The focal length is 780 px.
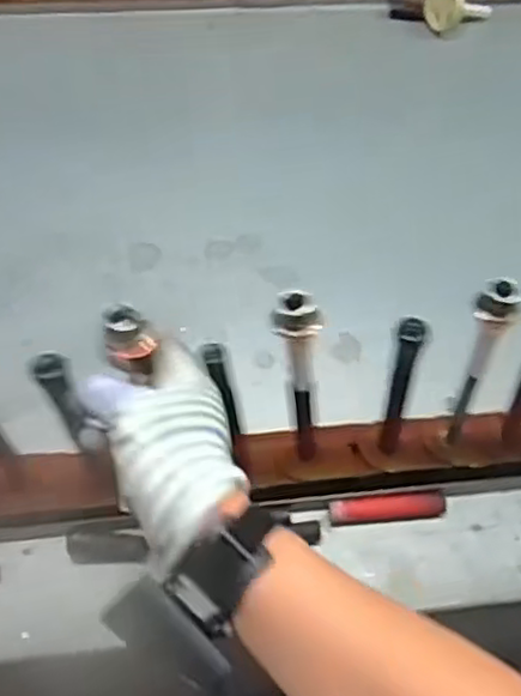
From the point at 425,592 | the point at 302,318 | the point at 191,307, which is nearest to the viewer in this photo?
the point at 302,318

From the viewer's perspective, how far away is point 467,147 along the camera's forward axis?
3.684 feet

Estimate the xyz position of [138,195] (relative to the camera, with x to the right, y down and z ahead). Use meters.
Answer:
(-0.153, -0.193, 1.080)

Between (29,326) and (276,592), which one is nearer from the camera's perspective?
(276,592)

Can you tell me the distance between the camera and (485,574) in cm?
55.2

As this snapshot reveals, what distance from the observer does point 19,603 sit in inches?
22.68

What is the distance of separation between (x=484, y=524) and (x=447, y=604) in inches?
3.13

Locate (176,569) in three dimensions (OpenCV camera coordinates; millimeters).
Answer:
(-43, 117, 411)

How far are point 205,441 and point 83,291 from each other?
15.39 inches

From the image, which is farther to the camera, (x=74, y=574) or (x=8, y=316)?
(x=8, y=316)

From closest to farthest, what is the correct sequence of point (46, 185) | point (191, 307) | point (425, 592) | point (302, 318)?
1. point (302, 318)
2. point (425, 592)
3. point (191, 307)
4. point (46, 185)

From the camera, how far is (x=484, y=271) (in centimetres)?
118.1

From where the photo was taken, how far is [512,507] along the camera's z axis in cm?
58.5

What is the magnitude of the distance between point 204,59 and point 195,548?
31.84 inches

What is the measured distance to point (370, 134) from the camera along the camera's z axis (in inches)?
44.04

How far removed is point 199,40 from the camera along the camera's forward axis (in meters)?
1.055

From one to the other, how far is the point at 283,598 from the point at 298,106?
84.6 cm

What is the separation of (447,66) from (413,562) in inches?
29.63

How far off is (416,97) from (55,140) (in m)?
0.478

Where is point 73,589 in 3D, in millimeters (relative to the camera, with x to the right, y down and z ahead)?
(-134, 178, 578)

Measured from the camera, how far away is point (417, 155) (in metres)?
1.132

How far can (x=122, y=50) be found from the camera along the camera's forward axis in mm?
1055

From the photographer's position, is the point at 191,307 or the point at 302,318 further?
the point at 191,307
